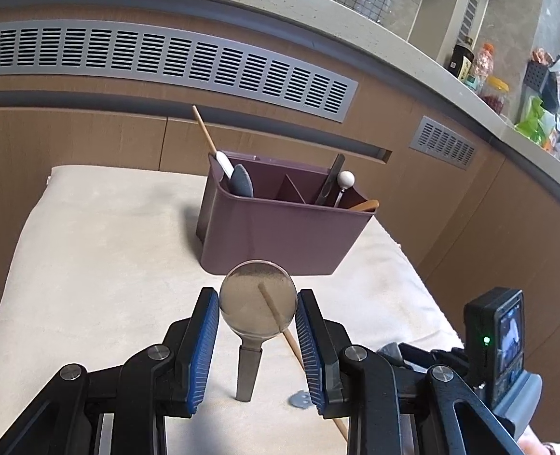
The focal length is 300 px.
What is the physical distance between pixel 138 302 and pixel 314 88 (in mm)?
395

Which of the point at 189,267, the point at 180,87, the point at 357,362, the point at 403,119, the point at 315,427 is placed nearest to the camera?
the point at 357,362

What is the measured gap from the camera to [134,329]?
0.226 metres

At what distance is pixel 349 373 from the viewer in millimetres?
73

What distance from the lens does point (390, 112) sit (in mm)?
513

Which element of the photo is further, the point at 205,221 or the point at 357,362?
the point at 205,221

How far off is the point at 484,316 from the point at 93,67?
49.4 cm

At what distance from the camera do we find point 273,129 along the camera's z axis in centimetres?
46.9

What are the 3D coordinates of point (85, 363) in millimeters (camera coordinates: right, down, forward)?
(-152, 111, 182)

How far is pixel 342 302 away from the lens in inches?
13.73

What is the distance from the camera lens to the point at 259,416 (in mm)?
206

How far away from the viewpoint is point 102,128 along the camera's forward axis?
1.171ft

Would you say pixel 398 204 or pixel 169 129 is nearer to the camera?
pixel 169 129

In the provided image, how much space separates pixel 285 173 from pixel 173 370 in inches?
11.51

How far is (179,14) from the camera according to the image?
0.297m

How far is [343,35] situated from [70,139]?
1.425 feet

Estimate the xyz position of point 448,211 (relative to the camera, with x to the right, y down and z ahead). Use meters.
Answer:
(0.523, -0.046, 0.811)

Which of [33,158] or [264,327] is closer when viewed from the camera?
[264,327]

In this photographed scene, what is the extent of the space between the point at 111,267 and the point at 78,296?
0.050m

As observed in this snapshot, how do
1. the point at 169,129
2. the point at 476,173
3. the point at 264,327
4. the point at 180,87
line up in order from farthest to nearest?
1. the point at 476,173
2. the point at 169,129
3. the point at 180,87
4. the point at 264,327

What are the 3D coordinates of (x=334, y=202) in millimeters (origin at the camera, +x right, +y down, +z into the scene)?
(70, -32, 377)

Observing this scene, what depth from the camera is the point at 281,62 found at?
0.391 metres

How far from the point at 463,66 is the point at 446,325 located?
938mm
